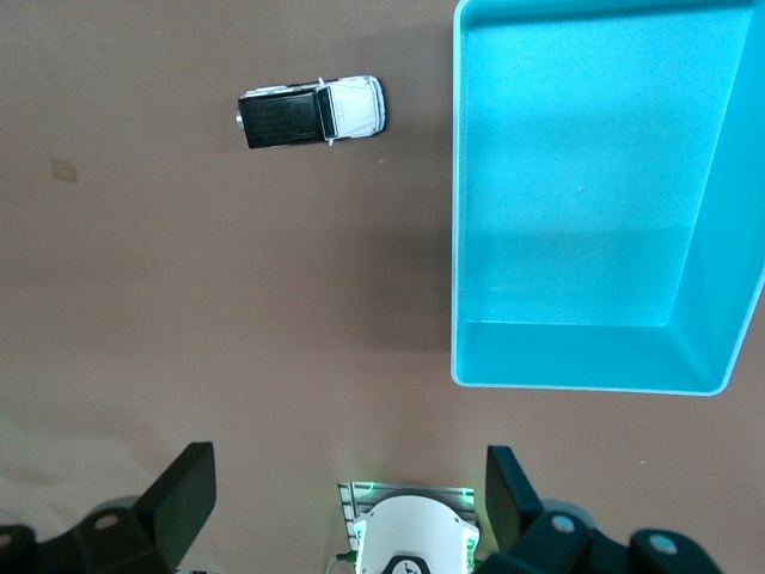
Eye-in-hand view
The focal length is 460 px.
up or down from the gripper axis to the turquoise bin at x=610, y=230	up
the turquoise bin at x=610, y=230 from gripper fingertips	38.7 cm
